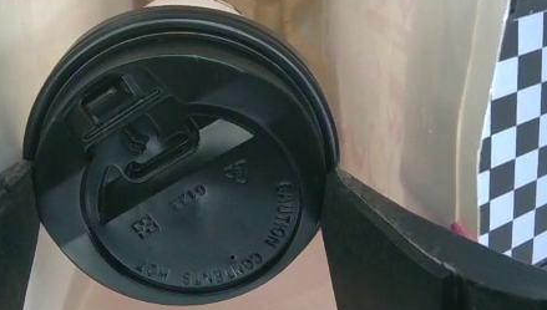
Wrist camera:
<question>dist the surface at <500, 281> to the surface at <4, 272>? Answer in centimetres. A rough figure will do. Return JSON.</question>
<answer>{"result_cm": 9}</answer>
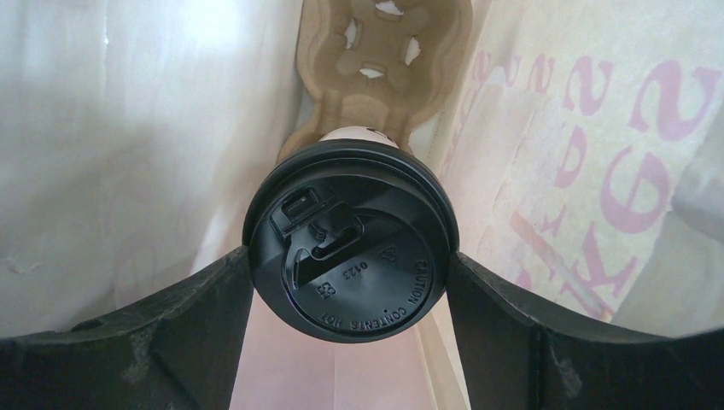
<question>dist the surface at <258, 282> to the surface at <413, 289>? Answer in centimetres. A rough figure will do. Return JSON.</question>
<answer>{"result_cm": 6}</answer>
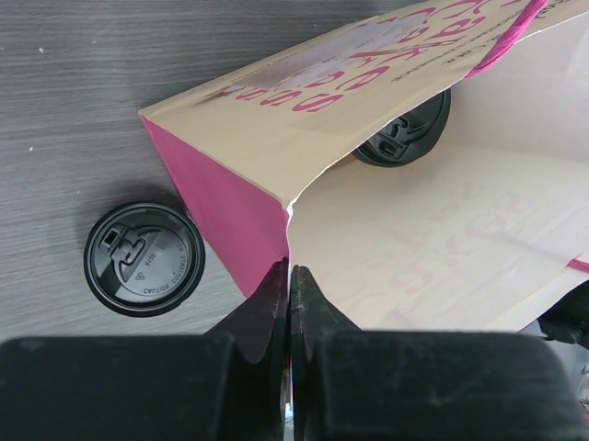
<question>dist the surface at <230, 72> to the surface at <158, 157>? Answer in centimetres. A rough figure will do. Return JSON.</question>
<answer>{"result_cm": 10}</answer>
